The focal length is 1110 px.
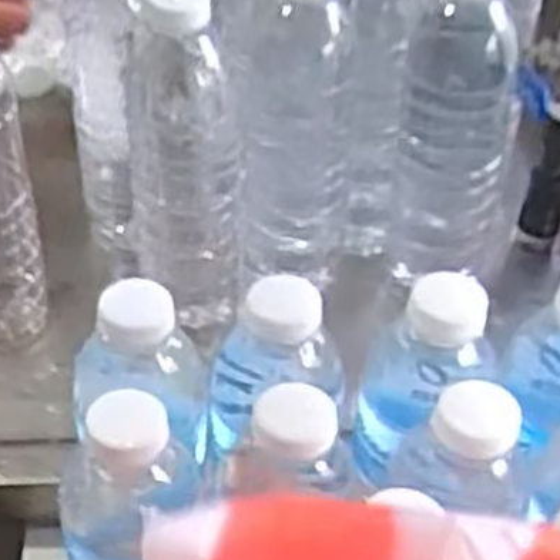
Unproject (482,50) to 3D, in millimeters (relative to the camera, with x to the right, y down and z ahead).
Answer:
(107, -121, 631)

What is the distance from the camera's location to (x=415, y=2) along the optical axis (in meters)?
0.67

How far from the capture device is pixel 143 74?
0.61m

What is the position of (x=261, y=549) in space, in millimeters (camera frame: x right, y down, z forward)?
(-4, 57, 230)

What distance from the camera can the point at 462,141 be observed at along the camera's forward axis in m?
0.68

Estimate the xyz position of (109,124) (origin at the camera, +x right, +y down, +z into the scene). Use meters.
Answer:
(-0.102, -0.091, 0.668)

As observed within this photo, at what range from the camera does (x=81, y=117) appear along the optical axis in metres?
0.68

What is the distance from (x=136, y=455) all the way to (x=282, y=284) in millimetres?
111

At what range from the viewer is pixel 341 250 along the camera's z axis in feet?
2.28

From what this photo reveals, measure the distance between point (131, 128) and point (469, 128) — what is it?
195 mm

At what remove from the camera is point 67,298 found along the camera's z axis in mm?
703

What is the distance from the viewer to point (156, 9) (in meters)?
0.57

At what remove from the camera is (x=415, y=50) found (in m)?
0.64

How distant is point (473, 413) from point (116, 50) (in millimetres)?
329

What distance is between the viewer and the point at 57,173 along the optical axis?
2.583ft
